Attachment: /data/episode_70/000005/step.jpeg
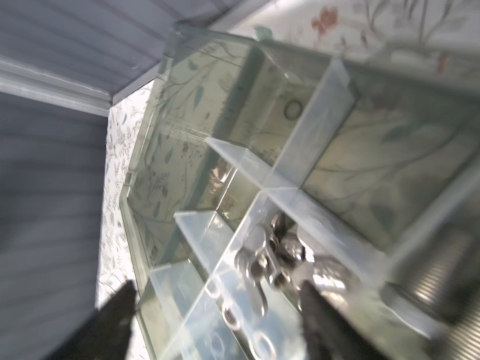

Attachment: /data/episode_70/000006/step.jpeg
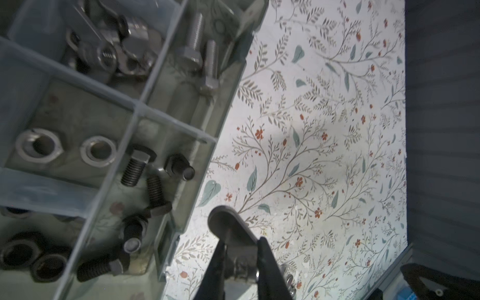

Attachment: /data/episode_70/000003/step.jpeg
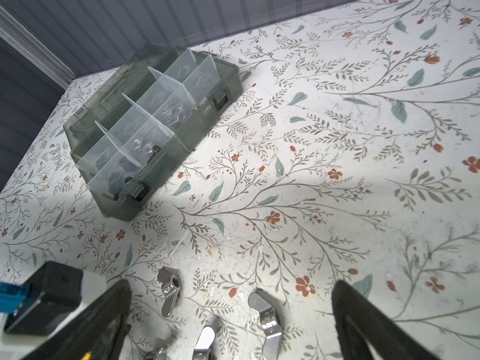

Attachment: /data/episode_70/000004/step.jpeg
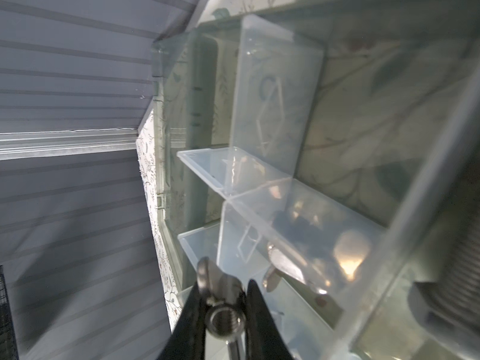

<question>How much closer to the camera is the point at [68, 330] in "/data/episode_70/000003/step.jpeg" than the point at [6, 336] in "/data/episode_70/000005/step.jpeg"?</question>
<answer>0.328 m.</answer>
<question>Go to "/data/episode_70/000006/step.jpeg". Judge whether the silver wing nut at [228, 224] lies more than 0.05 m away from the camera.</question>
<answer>Yes.</answer>
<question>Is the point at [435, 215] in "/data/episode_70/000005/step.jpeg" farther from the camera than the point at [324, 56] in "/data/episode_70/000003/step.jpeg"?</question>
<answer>No.</answer>
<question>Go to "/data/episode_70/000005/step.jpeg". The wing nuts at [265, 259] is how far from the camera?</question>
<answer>0.145 m.</answer>
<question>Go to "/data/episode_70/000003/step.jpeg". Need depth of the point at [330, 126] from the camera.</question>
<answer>0.284 m.</answer>
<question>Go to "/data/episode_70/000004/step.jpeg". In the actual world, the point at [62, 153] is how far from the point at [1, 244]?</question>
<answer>0.222 m.</answer>
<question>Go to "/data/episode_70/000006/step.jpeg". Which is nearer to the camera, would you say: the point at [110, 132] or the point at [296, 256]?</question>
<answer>The point at [110, 132].</answer>
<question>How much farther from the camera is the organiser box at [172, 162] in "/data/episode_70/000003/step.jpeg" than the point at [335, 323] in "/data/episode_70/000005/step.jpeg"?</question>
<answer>0.239 m.</answer>
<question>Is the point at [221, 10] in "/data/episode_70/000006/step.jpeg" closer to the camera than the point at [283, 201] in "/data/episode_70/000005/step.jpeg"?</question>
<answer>No.</answer>
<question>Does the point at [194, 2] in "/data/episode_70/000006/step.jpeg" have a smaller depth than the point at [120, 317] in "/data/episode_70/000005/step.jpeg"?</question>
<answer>No.</answer>
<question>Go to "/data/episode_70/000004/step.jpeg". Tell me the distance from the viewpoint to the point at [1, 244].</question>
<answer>0.408 m.</answer>
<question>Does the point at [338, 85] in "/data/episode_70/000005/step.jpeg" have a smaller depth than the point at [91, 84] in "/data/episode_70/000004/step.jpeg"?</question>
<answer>Yes.</answer>
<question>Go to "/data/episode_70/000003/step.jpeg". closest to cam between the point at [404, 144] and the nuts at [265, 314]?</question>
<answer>The nuts at [265, 314].</answer>
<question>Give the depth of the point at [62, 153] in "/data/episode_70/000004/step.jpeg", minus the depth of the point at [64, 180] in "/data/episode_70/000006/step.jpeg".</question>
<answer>0.343 m.</answer>
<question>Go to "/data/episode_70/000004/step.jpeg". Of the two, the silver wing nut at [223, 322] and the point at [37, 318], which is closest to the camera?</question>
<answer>The silver wing nut at [223, 322].</answer>
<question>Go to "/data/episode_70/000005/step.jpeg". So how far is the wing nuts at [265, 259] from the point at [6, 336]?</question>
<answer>0.639 m.</answer>
